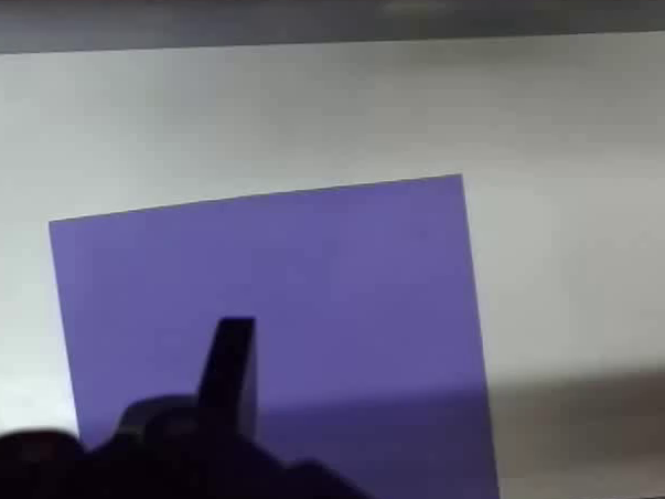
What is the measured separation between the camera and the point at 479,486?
1.754ft

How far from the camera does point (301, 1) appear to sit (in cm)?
49.9

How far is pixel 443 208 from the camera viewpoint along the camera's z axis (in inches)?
20.40

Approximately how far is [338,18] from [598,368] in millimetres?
285

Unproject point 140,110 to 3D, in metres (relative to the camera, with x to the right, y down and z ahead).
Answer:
(-0.115, -0.083, 0.486)

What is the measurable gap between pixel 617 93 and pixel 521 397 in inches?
8.22

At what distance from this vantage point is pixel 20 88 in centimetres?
47.5

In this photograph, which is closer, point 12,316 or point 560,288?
point 12,316

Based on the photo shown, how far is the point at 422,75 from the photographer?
511 mm

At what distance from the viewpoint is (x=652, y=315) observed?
54.4 cm

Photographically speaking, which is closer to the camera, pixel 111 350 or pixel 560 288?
pixel 111 350

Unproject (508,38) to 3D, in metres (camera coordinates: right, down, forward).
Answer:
(0.112, -0.135, 0.518)

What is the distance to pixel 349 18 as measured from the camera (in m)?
0.503

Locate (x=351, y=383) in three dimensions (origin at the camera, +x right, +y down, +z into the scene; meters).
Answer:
(0.012, 0.086, 0.516)

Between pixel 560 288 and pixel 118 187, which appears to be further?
pixel 560 288

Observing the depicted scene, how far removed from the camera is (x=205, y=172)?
0.494 m

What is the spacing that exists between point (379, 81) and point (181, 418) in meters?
0.416

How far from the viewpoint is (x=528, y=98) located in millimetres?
522

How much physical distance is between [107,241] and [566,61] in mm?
311

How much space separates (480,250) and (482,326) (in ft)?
0.163

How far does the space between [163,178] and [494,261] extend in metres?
0.216
